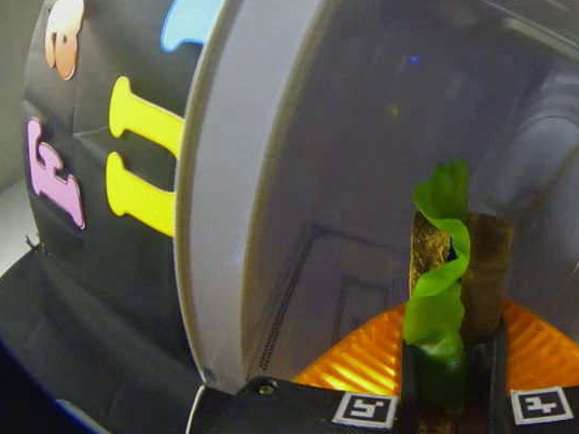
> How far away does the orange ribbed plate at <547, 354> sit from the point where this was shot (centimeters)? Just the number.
7.9
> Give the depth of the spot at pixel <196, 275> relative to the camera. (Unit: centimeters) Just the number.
15.4
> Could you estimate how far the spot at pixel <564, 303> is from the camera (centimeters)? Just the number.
14.6
